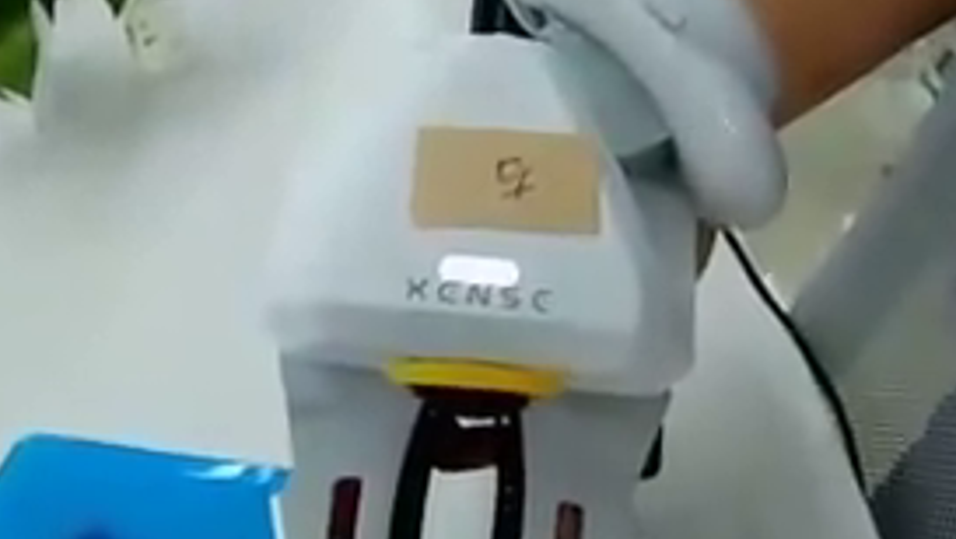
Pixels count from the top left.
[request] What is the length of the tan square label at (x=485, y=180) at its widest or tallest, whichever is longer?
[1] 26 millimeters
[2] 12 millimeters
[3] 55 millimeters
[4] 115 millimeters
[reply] [1] 26 millimeters
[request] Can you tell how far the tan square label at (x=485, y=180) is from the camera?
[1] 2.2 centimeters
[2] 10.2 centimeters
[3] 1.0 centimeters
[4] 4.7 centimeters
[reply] [2] 10.2 centimeters
